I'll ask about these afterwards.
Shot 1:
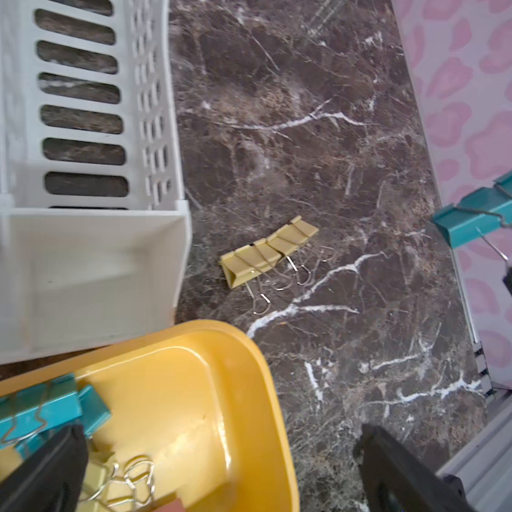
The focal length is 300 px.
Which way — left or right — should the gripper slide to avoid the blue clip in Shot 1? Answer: Left.
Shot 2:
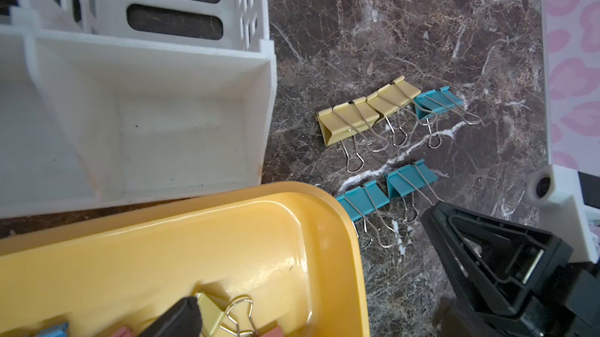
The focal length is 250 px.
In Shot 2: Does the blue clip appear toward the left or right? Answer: Right.
